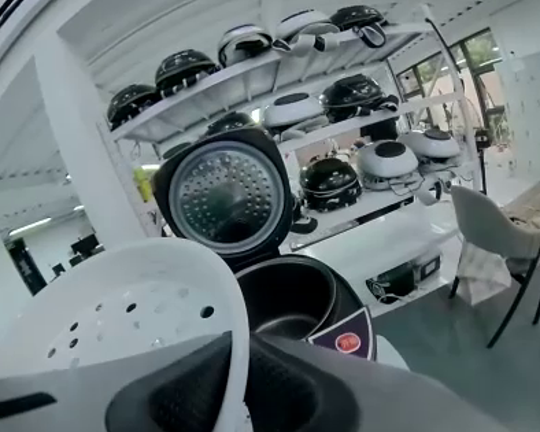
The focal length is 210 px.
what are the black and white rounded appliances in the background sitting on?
white shelves
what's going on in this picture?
a gripper is holding a white piece with holes in it by an open rice cooker, with shelves of black and white appliances behind in a bright room.
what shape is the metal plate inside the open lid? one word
round
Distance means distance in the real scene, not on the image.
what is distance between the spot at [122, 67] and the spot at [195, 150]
2.272 m
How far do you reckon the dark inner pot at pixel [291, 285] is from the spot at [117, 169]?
1.064 m
